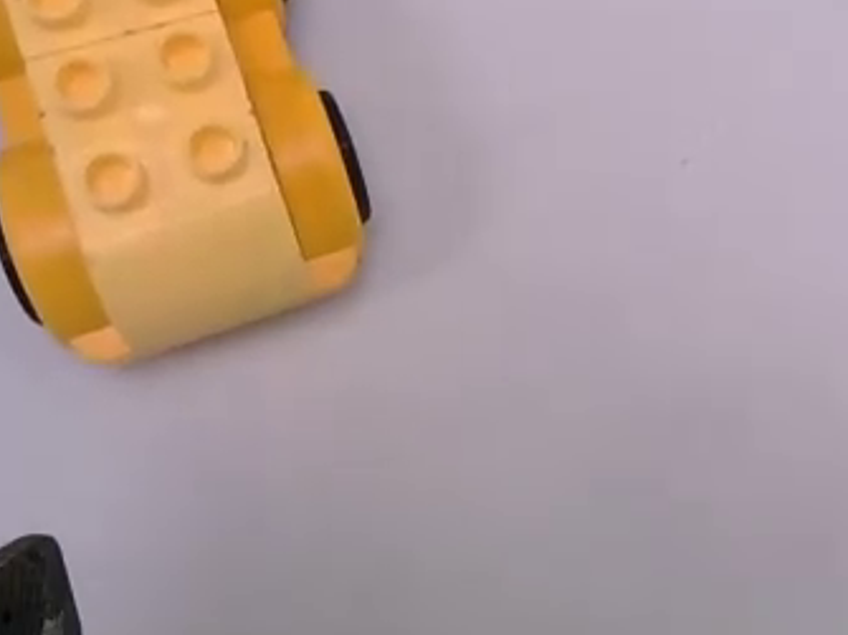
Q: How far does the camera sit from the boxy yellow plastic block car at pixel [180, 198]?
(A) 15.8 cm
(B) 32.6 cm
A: A
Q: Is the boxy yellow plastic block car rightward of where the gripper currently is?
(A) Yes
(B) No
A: B
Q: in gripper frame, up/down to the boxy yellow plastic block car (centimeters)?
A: up 0.8 cm
